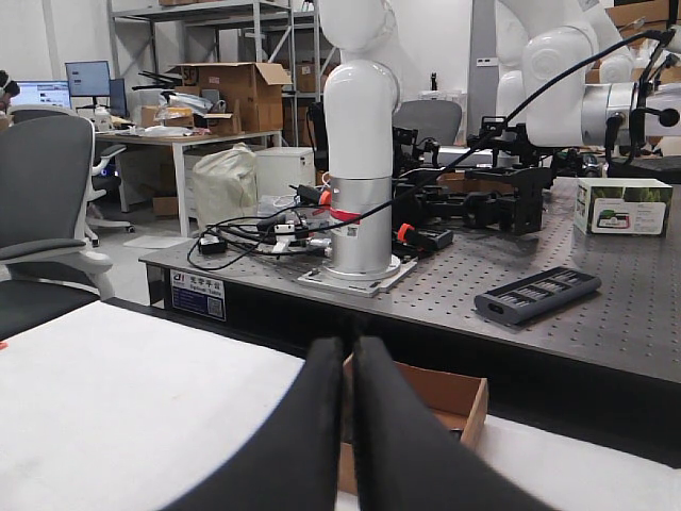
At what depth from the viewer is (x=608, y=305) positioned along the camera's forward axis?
2.277 feet

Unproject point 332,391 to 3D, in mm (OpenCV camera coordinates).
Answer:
(-2, 28, 92)

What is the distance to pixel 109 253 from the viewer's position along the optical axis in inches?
133.43

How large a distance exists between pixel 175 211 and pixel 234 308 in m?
3.75

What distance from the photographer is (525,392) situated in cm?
59.2

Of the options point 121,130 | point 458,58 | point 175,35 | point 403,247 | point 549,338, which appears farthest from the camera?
point 175,35

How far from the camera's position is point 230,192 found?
3.76 m

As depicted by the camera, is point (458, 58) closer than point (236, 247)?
No

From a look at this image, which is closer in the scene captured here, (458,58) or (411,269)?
(411,269)

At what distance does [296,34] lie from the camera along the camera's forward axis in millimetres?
5036

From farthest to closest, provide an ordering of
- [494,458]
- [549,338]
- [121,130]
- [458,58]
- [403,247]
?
[458,58] → [121,130] → [403,247] → [549,338] → [494,458]

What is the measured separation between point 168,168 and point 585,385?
14.494 ft

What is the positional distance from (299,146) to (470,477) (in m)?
5.14

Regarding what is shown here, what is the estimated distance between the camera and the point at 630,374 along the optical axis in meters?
0.53

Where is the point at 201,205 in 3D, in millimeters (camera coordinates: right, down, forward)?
(-1047, -201, 3795)

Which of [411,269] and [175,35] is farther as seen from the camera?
[175,35]

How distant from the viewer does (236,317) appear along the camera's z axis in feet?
2.63

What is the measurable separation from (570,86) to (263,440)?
2.296ft

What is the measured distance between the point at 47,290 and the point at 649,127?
1.75m

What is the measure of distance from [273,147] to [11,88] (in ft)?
6.48

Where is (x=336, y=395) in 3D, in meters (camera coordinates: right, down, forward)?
(-0.002, 0.028, 0.091)

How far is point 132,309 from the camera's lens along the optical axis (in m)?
0.85

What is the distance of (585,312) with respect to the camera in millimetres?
673
